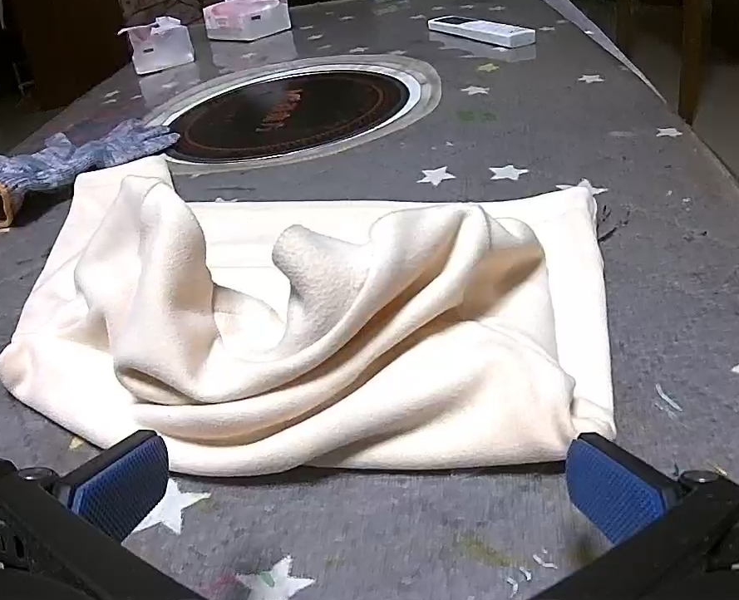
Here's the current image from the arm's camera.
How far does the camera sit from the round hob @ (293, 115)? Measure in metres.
I'd estimate 0.548 m.
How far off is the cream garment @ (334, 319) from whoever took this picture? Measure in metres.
The camera is 0.200 m from the cream garment @ (334, 319).
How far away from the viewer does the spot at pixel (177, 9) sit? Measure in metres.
The camera is 3.607 m from the spot at pixel (177, 9).
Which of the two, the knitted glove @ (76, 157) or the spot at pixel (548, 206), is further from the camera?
I think the knitted glove @ (76, 157).
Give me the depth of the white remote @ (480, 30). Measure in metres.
It's roughly 0.664 m from the lens.
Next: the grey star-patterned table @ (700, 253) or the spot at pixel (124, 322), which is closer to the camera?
The spot at pixel (124, 322) is closer to the camera.
